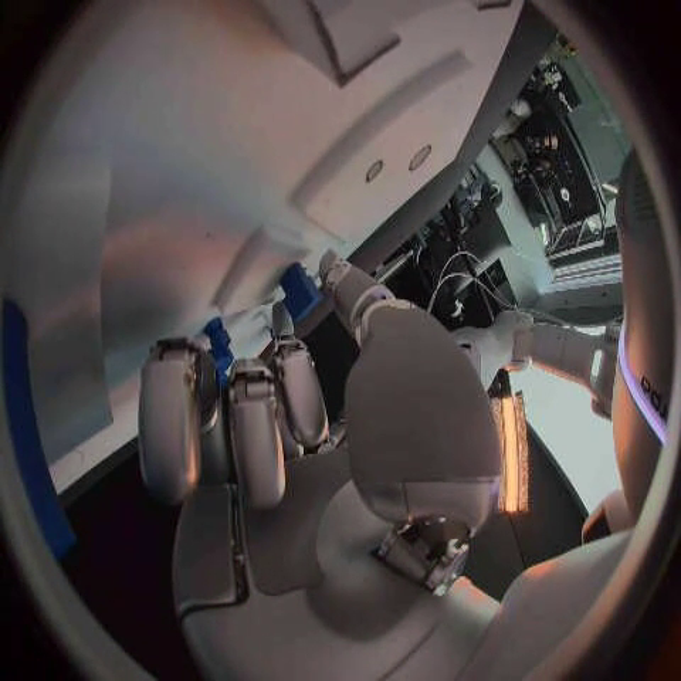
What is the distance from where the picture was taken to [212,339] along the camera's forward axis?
0.116m

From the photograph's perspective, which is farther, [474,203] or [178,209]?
[474,203]

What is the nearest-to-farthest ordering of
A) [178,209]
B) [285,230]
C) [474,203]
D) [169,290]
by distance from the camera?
[178,209] → [169,290] → [285,230] → [474,203]

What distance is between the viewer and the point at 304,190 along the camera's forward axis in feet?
0.256

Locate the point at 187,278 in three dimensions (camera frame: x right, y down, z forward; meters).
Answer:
(-0.065, -0.022, 0.068)

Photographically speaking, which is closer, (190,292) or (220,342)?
(190,292)

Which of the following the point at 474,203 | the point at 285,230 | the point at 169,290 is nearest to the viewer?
the point at 169,290

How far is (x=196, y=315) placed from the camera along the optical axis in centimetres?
9.4

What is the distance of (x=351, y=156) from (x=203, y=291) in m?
0.089

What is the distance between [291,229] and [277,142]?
48mm

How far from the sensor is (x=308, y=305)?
121mm

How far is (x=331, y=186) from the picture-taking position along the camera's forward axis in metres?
0.082

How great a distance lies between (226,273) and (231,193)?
0.041 meters

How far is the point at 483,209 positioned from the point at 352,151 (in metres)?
1.533

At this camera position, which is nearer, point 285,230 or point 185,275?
point 185,275

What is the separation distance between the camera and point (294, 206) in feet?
0.279

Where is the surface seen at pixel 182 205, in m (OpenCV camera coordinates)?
(-0.048, -0.034, 0.043)

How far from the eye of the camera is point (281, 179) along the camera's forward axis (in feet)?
0.218

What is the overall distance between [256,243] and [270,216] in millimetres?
13

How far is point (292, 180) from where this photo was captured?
7.1 cm

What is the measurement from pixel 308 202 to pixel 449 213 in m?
0.675

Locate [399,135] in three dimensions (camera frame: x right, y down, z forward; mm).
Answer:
(33, -85, 74)

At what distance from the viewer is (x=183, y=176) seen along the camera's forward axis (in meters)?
0.037
